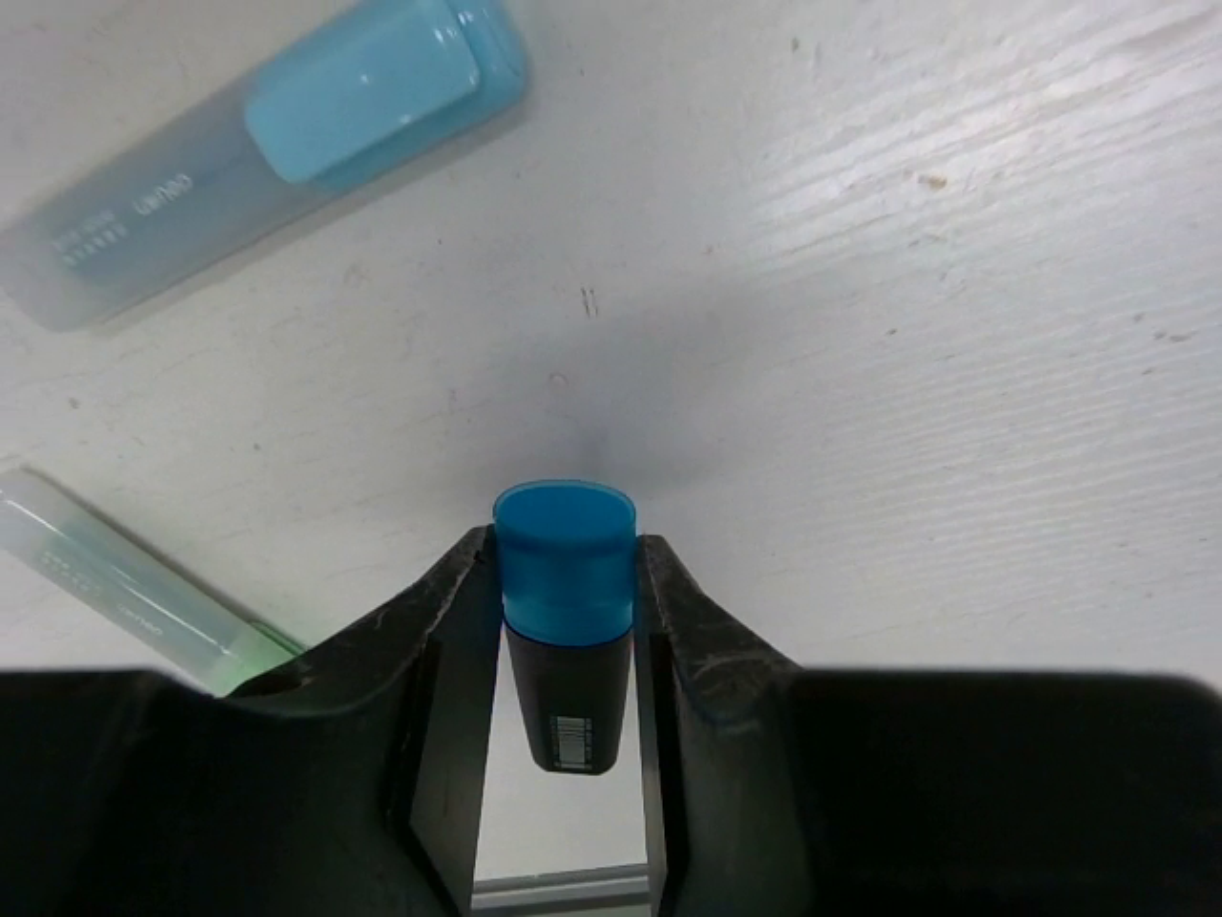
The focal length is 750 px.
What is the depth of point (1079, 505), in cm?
16.4
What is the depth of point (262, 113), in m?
0.123
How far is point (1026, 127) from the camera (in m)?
0.125
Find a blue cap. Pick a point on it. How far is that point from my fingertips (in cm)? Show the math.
Where the fingertips would meet: at (569, 550), depth ≈ 14.9 cm
Blue cap: at (566, 533), depth ≈ 13.5 cm
Ahead = object depth - fingertip depth = 13.5 - 14.9 = -1.4 cm
Right of the fingertips ≈ 0.0 cm
Down from the fingertips ≈ -0.4 cm
Straight-line distance = sqrt(ahead^2 + right^2 + down^2) = sqrt((-1.4)^2 + 0.0^2 + (-0.4)^2) = 1.5 cm
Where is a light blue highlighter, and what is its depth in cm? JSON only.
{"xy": [396, 75], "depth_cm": 11.7}
